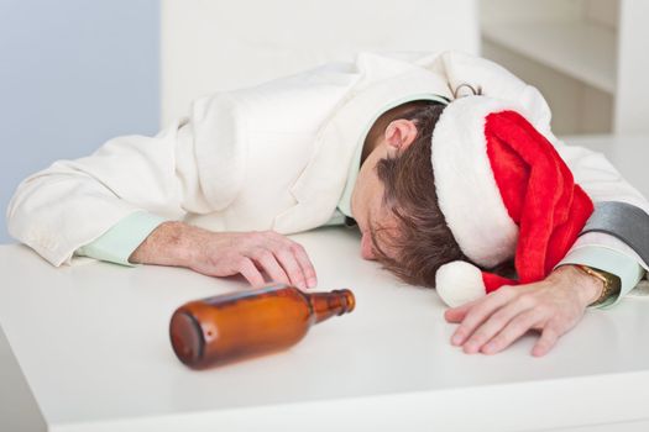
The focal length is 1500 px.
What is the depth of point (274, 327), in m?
1.347
